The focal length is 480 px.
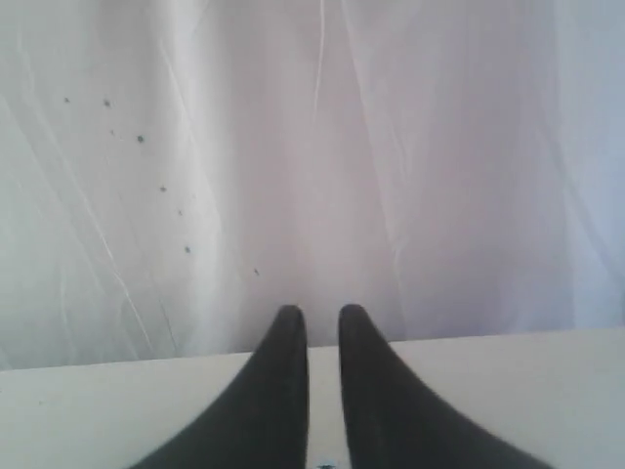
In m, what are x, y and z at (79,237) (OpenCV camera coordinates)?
(-0.387, 0.040, 0.811)

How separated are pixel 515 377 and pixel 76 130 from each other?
2.281 feet

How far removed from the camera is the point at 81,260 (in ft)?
2.727

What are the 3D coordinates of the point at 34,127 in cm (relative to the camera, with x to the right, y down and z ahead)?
(-41.5, -13.0, 73.0)

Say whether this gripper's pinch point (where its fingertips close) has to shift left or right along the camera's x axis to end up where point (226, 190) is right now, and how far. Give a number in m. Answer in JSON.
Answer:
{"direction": "left", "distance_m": 0.129}

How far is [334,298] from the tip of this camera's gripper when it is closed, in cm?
65.7

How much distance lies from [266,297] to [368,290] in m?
0.169

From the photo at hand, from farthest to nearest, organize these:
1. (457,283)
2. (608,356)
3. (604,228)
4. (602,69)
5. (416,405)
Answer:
1. (457,283)
2. (604,228)
3. (608,356)
4. (602,69)
5. (416,405)

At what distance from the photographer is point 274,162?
0.682 m

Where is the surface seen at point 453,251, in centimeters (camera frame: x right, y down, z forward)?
(20.7, 5.5, 70.3)

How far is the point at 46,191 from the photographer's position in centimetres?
77.9

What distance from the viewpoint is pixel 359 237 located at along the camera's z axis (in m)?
0.714

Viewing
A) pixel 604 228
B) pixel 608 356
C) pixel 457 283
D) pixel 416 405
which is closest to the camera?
pixel 416 405

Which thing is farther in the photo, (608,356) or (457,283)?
(457,283)

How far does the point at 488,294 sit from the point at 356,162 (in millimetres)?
286

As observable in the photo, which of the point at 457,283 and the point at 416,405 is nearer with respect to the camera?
the point at 416,405

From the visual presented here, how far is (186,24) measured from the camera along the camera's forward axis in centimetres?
62.2

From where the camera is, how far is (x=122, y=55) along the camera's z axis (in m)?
0.657

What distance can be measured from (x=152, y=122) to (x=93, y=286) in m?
0.342

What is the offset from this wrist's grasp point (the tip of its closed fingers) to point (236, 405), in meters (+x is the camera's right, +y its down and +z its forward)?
(-0.013, -0.004, -0.044)

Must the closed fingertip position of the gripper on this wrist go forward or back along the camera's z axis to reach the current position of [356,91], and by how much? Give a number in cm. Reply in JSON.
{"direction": "forward", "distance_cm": 49.8}

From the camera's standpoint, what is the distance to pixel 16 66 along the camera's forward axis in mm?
689

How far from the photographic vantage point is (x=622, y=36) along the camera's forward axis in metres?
0.543

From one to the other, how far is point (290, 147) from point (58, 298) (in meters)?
0.537

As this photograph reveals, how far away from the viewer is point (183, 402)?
0.676 metres

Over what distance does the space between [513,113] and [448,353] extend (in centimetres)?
32.6

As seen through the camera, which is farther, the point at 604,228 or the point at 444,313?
the point at 444,313
